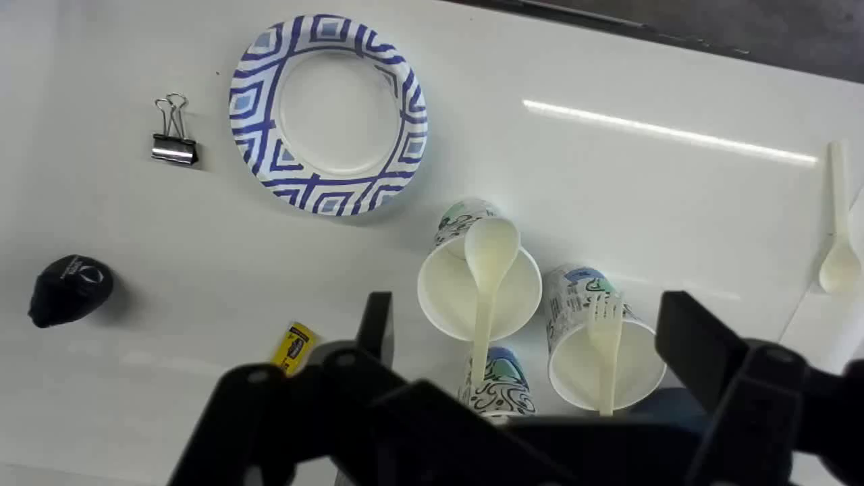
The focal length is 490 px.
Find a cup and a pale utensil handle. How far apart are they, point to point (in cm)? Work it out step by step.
Cup: at (577, 284), depth ≈ 41.5 cm
Pale utensil handle: at (838, 146), depth ≈ 40.7 cm
Offset across the image ≈ 24.1 cm
Depth offset = 41.5 − 40.7 = 0.8 cm
Distance = √(offset across the image² + depth offset²) = √(24.1² + 0.8²) = 24.1 cm
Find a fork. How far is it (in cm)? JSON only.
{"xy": [607, 308], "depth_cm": 36.3}
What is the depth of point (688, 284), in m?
0.467
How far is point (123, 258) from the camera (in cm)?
47.2
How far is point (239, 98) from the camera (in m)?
0.371
